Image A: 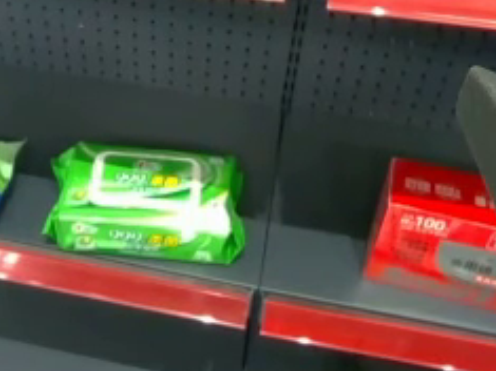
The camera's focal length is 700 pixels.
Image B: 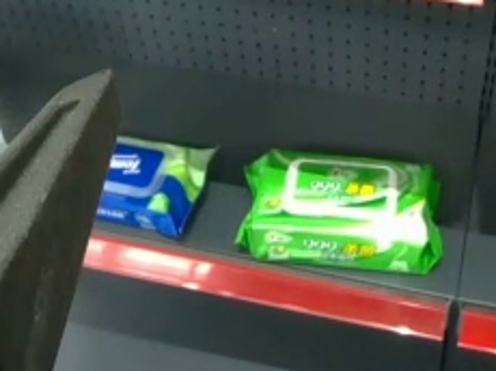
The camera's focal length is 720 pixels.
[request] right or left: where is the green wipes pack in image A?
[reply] left
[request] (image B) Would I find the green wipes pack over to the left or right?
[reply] right
